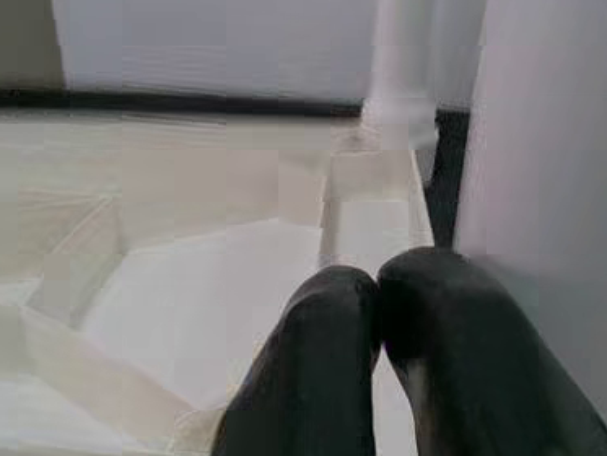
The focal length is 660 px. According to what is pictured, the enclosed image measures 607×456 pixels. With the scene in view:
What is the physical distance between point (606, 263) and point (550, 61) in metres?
0.027

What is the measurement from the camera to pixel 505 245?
0.300 ft

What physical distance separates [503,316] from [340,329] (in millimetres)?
18

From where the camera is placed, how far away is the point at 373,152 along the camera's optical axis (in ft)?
0.927

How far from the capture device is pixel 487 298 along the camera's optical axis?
7.3cm

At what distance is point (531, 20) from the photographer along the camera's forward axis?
0.081 metres

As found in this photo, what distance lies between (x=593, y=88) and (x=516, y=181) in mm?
15

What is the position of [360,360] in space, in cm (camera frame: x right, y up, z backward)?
(0.6, -1.4, -6.9)

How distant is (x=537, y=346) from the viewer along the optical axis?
6.7 centimetres

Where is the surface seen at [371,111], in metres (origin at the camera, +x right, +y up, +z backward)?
(0.030, 0.050, -0.284)

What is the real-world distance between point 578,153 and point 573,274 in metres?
0.017

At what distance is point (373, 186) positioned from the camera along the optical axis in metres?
0.280

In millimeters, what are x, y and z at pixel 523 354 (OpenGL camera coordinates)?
(22, -13, -65)

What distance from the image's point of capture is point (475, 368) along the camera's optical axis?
0.209 ft

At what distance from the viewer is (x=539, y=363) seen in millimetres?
64

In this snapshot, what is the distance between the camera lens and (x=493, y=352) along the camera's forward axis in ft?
0.213
